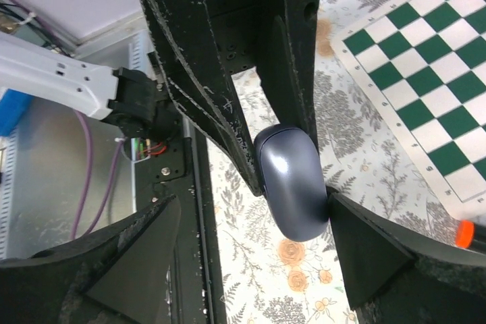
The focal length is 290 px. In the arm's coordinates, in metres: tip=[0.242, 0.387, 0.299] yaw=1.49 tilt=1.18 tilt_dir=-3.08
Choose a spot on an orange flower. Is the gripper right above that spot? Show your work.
Orange flower: pixel (291, 249)
Going straight down, the gripper lands at: (324, 232)
Error right in the picture ≈ -0.049 m
Error up in the picture ≈ -0.023 m
Picture right, in the arm's axes = (cos(yaw), sin(yaw)) = (cos(1.49), sin(1.49)) = (0.081, 0.997)
Picture up, in the arm's axes = (-sin(yaw), cos(yaw)) = (-0.997, 0.081)
Move = error right · picture right + error up · picture up = -0.049 · (0.081, 0.997) + (-0.023) · (-0.997, 0.081) = (0.019, -0.051) m
Target = tip + move = (0.242, 0.387) + (0.019, -0.051) = (0.261, 0.336) m
Length of the move = √(0.019² + (-0.051)²) = 0.054 m
Lined up (within 0.02 m)? 0.054 ≥ 0.02, so no
